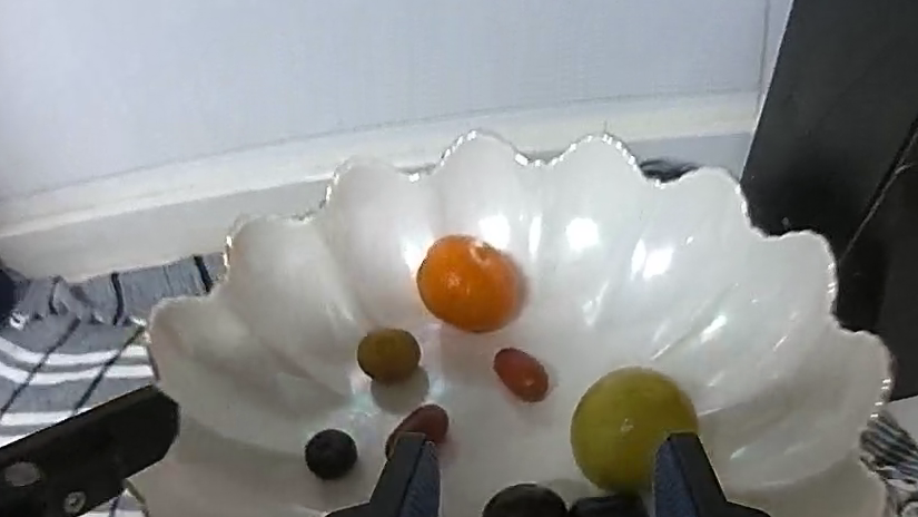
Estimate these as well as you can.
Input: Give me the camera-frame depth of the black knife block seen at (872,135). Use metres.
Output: The camera is 0.233 metres from the black knife block seen at (872,135).
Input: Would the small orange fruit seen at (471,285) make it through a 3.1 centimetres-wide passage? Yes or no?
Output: no
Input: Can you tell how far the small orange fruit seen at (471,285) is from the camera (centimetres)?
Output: Roughly 31.3 centimetres from the viewpoint.
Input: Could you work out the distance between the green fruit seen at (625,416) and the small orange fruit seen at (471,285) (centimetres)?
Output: Close to 10.7 centimetres.
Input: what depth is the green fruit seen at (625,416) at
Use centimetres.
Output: The green fruit seen at (625,416) sits about 23.8 centimetres away.
